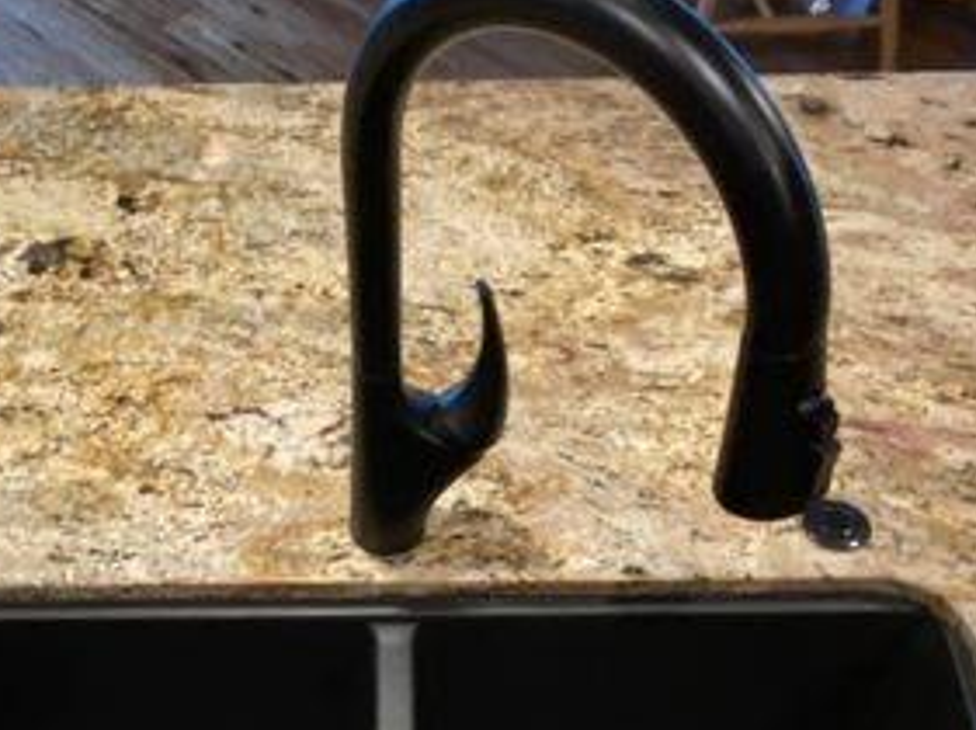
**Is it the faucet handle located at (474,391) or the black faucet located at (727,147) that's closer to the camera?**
black faucet

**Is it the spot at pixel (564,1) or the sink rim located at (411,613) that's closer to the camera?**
spot at pixel (564,1)

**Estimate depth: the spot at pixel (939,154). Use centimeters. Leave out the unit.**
147.3

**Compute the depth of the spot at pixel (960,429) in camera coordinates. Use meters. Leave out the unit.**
1.317

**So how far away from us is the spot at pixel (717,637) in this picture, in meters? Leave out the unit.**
1.285

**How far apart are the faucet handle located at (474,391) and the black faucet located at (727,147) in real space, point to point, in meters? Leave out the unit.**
0.257

